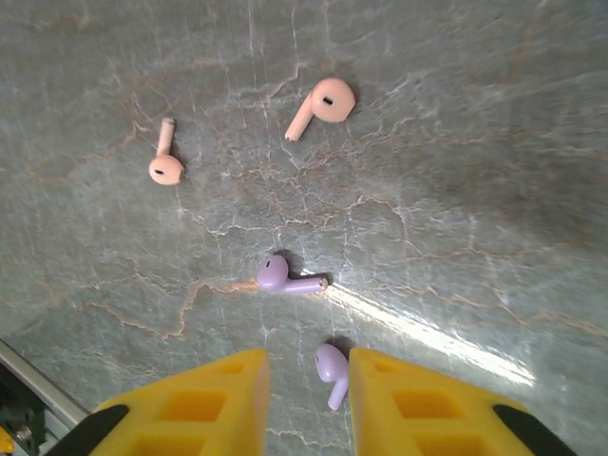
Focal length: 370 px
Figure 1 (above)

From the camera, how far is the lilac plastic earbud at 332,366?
roughly 16.3 centimeters

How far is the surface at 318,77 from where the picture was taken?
roughly 14.7 centimeters

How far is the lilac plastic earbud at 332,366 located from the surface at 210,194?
roughly 10.1 centimeters

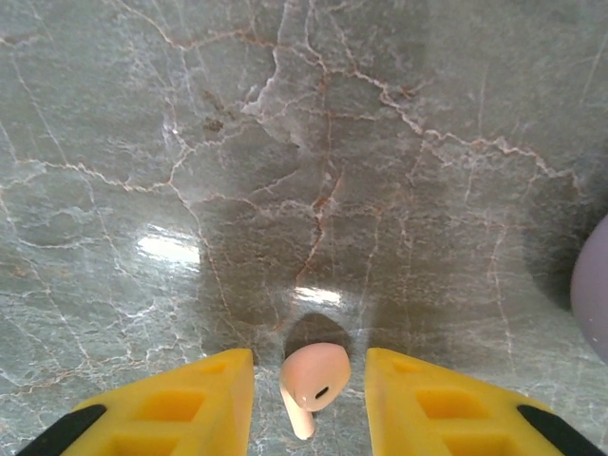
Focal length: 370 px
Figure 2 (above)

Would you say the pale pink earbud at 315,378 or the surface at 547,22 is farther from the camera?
the pale pink earbud at 315,378

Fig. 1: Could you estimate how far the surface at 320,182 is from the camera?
roughly 15.7 centimeters

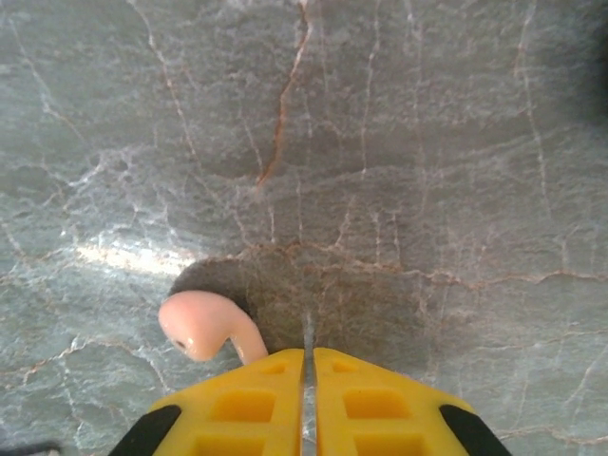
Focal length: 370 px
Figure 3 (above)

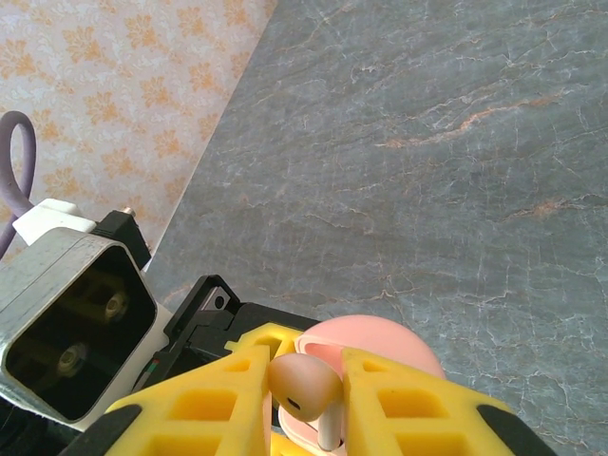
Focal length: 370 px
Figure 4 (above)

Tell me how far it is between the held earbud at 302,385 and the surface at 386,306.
roughly 27.4 centimeters

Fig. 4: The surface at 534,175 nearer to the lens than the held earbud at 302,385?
no

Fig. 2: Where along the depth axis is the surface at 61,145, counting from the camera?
roughly 7.7 centimeters

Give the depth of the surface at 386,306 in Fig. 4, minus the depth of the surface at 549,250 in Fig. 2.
26.8 centimeters

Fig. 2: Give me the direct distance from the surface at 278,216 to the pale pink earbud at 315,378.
roughly 4.0 centimeters

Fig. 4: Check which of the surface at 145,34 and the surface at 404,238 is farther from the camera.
the surface at 145,34

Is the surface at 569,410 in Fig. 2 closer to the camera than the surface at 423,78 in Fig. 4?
yes

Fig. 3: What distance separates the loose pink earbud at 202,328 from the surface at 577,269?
roughly 8.4 centimeters

